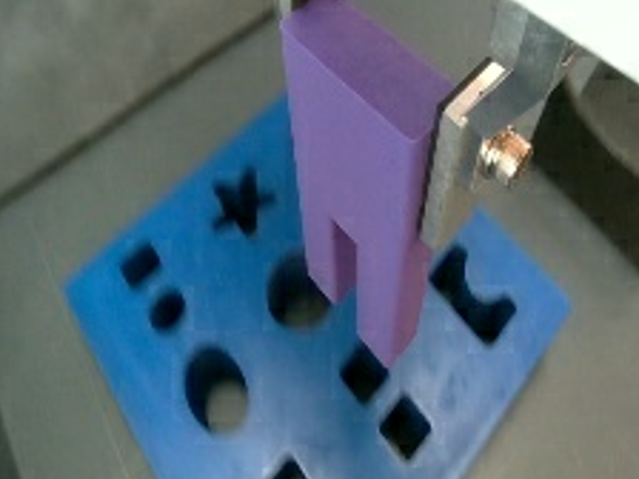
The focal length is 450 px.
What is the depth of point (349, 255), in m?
0.19
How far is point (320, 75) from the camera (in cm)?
13.0
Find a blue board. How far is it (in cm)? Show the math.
Location: (195, 297)
Edge pixels: (109, 246), (458, 478)
Size in pixels = sqrt((458 - 109)^2 + (478 - 246)^2) = 419 px
Physical size: about 24.0 cm
Distance from the camera = focal length * physical size / size in pixels = 450 * 24.0 / 419 = 25.8 cm
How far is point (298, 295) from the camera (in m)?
0.33
